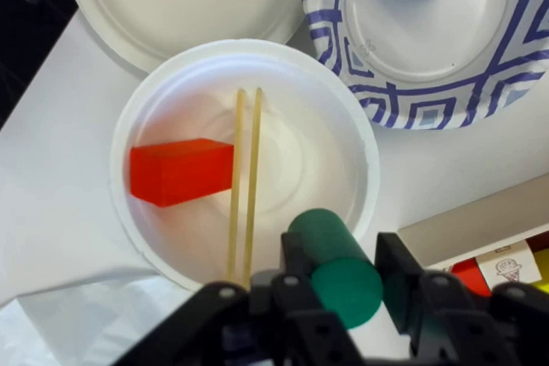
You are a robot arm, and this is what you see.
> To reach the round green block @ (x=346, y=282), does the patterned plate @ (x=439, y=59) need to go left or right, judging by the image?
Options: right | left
left
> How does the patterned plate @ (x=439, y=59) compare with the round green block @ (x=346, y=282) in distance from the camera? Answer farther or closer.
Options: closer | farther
farther
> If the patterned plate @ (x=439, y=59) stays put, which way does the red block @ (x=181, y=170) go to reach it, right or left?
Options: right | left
right
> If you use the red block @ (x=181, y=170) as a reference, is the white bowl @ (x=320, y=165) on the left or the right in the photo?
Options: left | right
right
